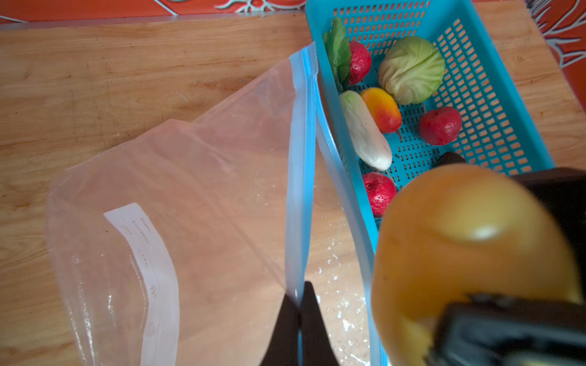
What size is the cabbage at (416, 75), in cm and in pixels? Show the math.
Physical span ≈ 9.5 cm
Edges: (390, 48), (433, 92)
Apparent span = sqrt((433 - 390)^2 + (92 - 48)^2) = 62 px
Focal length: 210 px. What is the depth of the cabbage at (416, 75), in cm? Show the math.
Distance = focal length * physical span / apparent span = 210 * 9.5 / 62 = 32.2 cm
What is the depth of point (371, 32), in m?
0.350
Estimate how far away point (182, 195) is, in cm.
30.7
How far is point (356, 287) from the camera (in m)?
0.300
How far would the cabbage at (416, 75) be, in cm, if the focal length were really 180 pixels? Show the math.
Distance = focal length * physical span / apparent span = 180 * 9.5 / 62 = 27.6 cm
